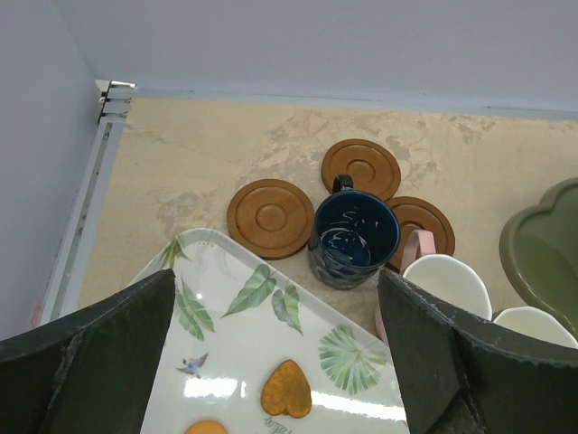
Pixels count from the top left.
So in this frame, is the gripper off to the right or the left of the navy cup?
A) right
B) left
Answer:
B
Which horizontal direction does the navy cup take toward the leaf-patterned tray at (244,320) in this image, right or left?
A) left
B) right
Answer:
A
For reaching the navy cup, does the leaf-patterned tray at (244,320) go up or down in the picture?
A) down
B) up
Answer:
B
